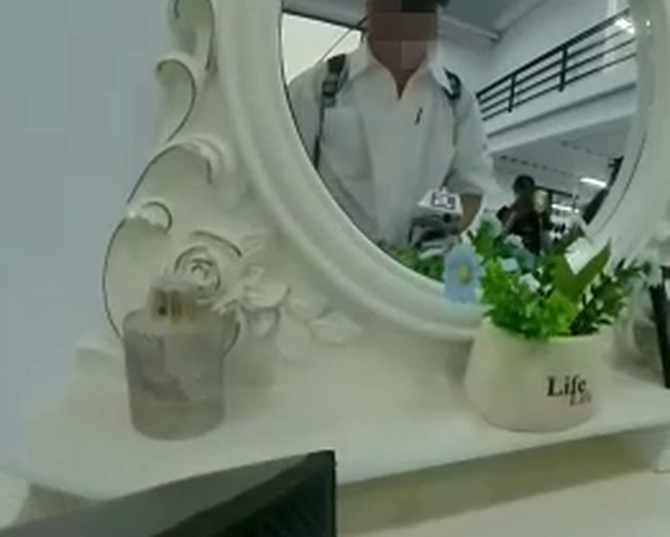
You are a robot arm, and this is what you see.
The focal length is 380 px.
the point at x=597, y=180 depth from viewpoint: 0.40m
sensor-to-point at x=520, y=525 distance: 0.27m
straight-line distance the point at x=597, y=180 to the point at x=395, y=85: 0.28m
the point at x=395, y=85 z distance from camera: 0.39m
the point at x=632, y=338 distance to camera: 0.39m
